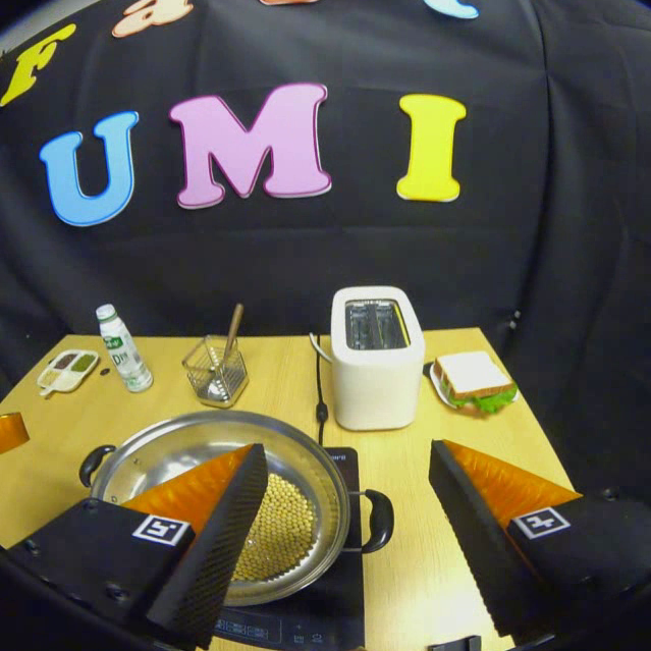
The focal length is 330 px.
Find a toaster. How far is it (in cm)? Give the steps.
Location: (375, 355)
Edge pixels: (328, 359), (424, 359)
Apparent size = 424 - 328 = 96 px
Actual size ~ 12.7 cm
Depth = focal length * actual size / apparent size = 330 * 12.7 / 96 = 43.7 cm
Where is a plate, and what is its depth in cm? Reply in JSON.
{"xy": [440, 392], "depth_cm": 54.7}
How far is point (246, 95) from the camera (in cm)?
59.5
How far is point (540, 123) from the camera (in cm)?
66.4
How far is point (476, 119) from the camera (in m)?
0.66
